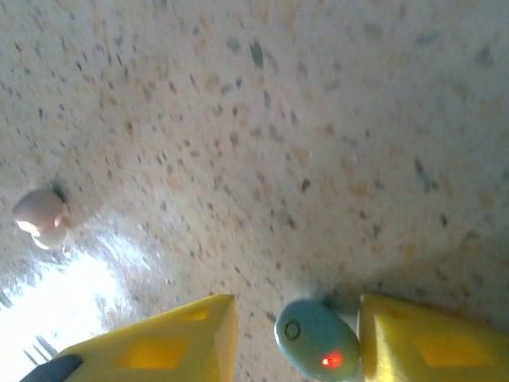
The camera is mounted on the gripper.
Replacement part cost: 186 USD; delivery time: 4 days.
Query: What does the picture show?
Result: Two yellow gripper jaws are on either side of a small light blue oval object on a speckled surface, with a small pinkish-brown rounded object off to the left.
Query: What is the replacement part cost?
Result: 186 USD
Query: What is the fingertip distance to the light blue bud near (315, 342) in millimeters? Just the number.
Result: 8
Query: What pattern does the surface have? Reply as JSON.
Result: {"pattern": "speckled"}
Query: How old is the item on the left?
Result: Its age can't be told from the photo.
